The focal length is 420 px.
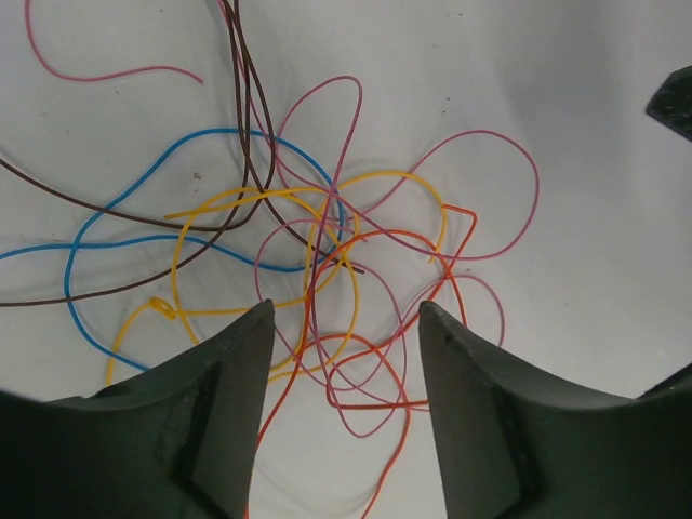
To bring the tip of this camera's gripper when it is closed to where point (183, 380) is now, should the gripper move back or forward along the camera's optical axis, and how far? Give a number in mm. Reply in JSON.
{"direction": "back", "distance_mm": 67}

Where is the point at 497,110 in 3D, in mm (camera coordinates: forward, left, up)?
(214, -76, 78)

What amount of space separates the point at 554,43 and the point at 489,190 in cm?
8.0

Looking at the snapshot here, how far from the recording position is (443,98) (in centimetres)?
20.9

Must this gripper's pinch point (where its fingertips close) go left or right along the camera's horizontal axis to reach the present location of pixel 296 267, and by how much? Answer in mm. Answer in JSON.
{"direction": "left", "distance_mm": 25}

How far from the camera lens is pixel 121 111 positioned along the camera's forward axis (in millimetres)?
187

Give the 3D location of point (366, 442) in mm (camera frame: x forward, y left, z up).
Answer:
(241, -9, -103)

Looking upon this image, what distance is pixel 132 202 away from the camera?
195 mm

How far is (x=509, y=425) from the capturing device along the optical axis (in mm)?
67

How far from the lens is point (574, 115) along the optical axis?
0.222 metres

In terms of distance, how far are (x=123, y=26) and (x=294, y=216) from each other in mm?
110

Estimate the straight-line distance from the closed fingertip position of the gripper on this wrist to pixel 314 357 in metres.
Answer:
0.084

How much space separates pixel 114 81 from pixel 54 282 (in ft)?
0.317

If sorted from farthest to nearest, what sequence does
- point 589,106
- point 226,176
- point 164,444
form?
point 589,106 > point 226,176 > point 164,444

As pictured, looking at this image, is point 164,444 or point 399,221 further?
point 399,221

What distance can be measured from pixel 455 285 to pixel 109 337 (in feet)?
0.582

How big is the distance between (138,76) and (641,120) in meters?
0.256

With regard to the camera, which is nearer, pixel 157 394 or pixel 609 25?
pixel 157 394

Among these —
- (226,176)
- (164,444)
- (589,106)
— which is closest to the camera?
(164,444)

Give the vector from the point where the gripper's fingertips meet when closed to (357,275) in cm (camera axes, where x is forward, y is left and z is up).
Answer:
(7.1, -0.6, 1.1)

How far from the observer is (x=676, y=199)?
242 millimetres

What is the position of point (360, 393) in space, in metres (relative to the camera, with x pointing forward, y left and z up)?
(0.234, -0.006, -0.072)

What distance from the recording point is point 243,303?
213mm

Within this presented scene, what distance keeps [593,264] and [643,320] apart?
0.176ft

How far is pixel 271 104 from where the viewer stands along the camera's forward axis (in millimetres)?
197

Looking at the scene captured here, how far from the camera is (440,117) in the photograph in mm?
211
